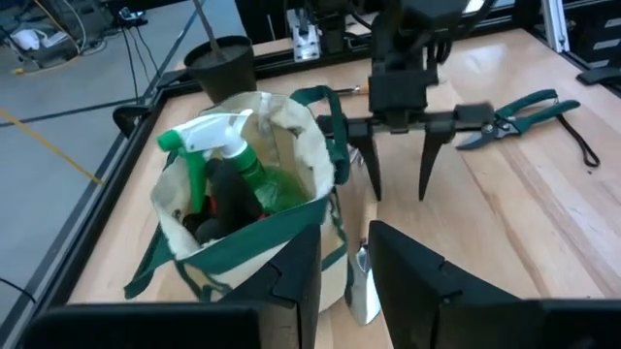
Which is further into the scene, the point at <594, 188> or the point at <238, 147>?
The point at <594, 188>
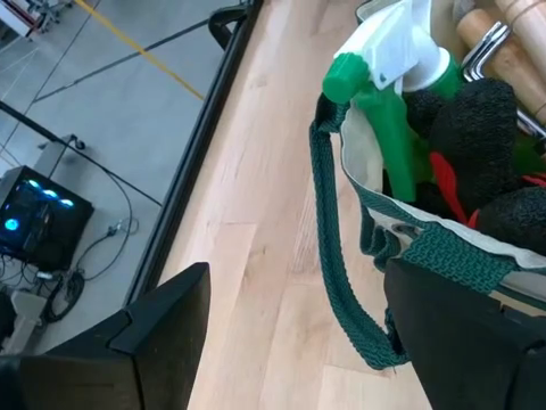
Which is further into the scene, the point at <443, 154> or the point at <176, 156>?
The point at <176, 156>
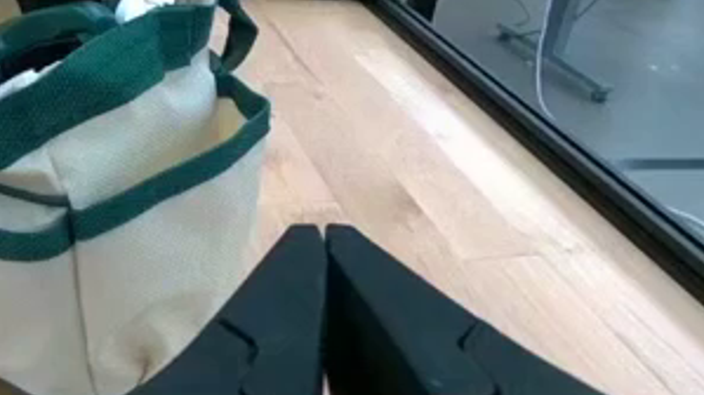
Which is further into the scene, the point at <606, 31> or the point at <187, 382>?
The point at <606, 31>
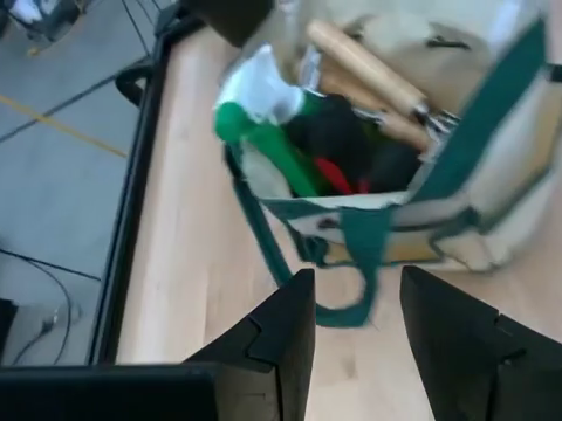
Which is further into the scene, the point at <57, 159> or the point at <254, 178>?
The point at <57, 159>
